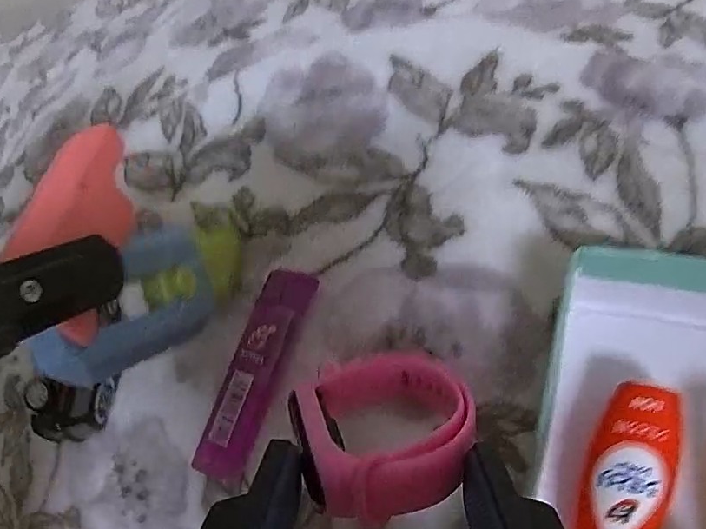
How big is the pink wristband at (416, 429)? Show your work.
Actual size ~ 4.1 cm
Opposite edges: (312, 460), (475, 412)
Size in pixels = sqrt((475 - 312)**2 + (460 - 412)**2) = 170 px
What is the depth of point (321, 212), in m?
0.217
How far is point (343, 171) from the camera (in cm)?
22.3
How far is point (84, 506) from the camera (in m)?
0.189
